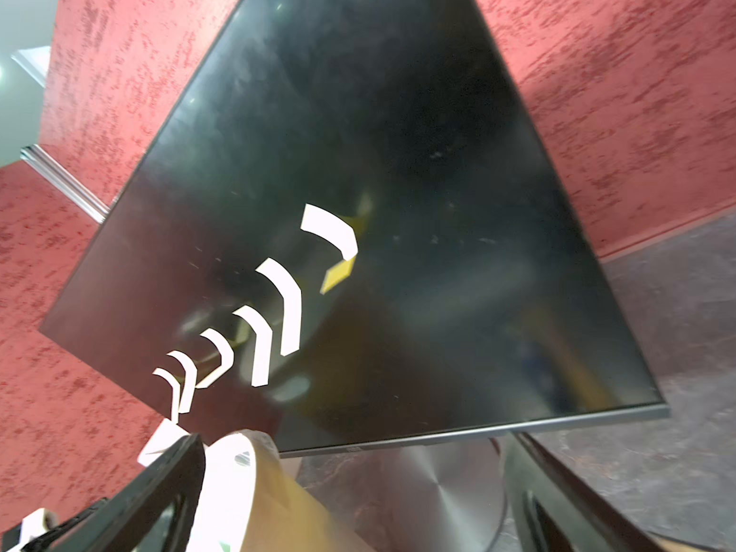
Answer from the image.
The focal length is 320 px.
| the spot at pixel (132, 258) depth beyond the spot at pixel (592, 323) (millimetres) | 68 |
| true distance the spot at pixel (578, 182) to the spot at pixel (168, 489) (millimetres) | 584 |
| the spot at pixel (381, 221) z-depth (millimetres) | 201 |
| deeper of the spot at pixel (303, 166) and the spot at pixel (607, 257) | spot at pixel (607, 257) |
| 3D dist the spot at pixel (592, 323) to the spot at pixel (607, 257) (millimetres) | 423 |
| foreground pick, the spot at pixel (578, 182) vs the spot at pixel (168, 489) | spot at pixel (168, 489) |
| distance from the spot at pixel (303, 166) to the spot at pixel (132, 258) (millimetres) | 203 |
